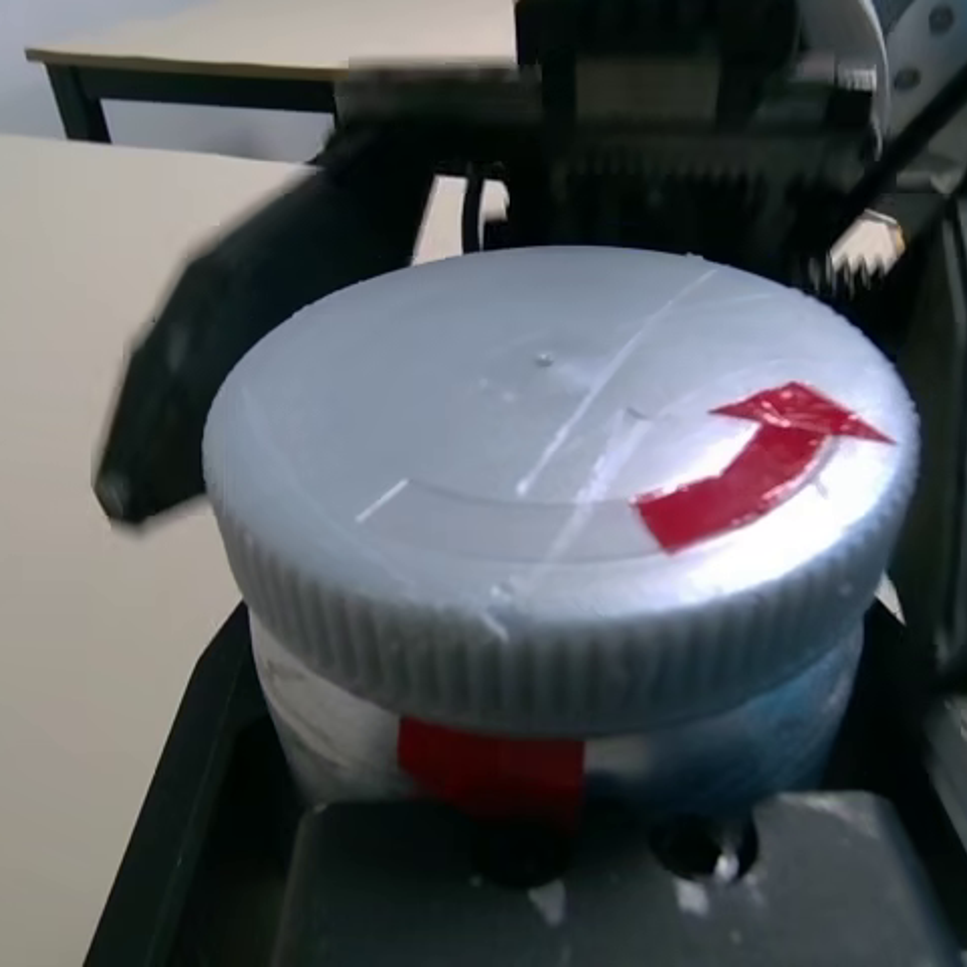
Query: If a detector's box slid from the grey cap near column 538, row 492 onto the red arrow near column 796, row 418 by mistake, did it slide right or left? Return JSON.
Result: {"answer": "right"}
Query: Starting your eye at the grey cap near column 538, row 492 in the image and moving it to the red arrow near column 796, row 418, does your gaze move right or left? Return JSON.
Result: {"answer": "right"}
